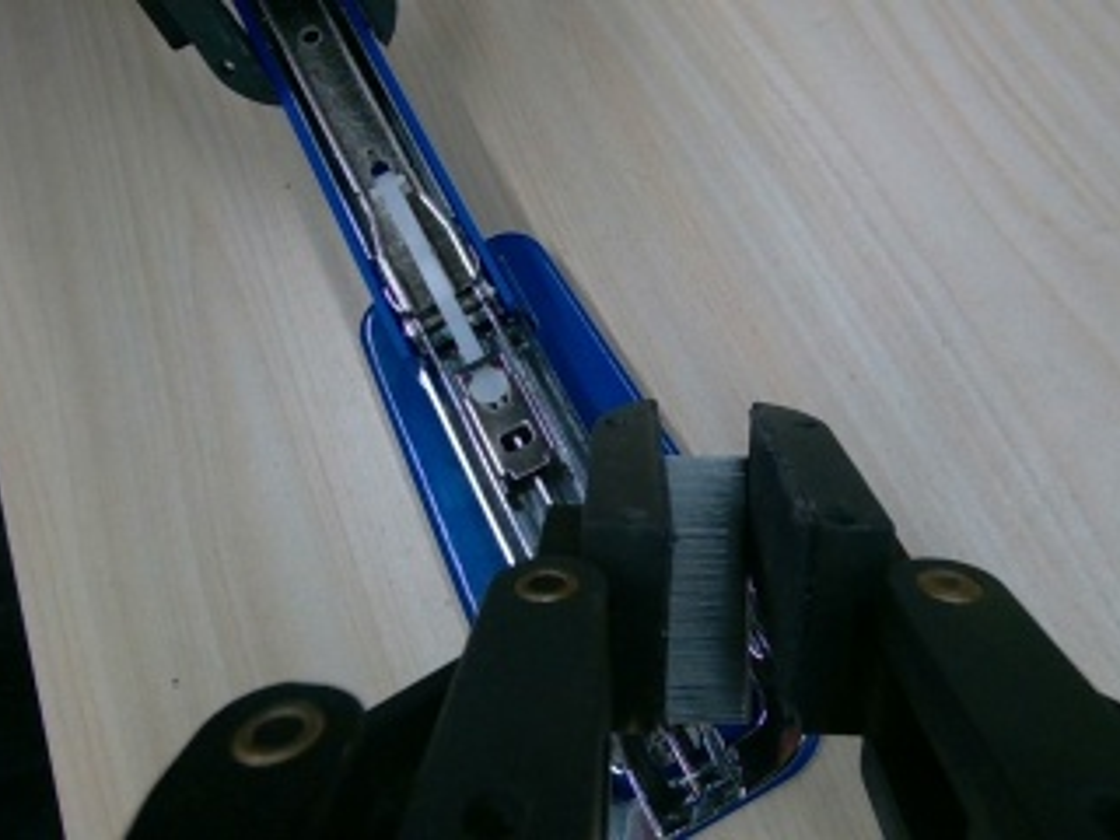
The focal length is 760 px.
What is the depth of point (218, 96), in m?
0.216
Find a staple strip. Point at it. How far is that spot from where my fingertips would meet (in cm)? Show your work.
Where the fingertips would meet: pixel (699, 464), depth ≈ 11.2 cm
Staple strip: pixel (705, 586), depth ≈ 9.9 cm
Ahead = object depth - fingertip depth = 9.9 - 11.2 = -1.3 cm
Right of the fingertips ≈ 0.0 cm
Down from the fingertips ≈ 1.5 cm
Total distance = √(ahead² + right² + down²) = √((-1.3)² + 0.0² + 1.5²) = 2.0 cm
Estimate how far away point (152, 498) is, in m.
0.183
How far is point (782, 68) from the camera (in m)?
0.198
